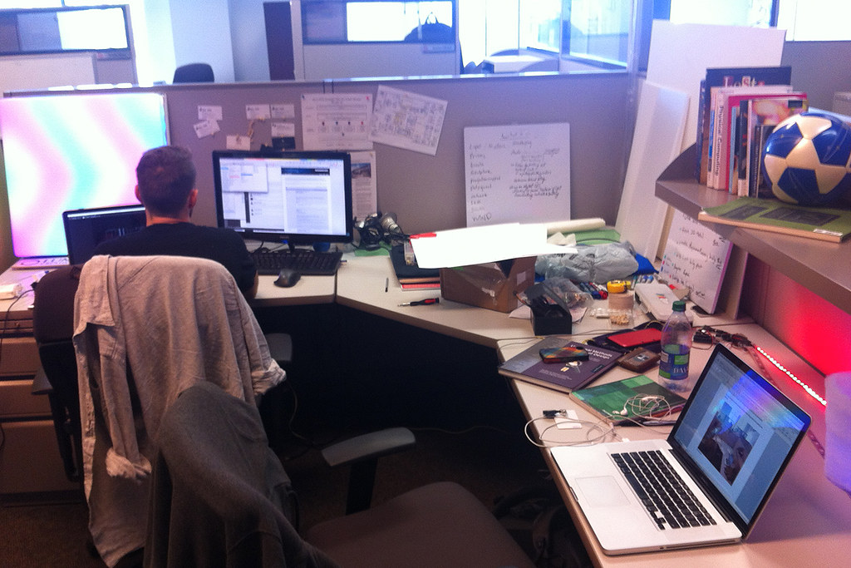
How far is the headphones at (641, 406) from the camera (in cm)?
150.1
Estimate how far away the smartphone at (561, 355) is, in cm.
172.2
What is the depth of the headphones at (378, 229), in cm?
267.6
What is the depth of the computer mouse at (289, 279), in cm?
230.5
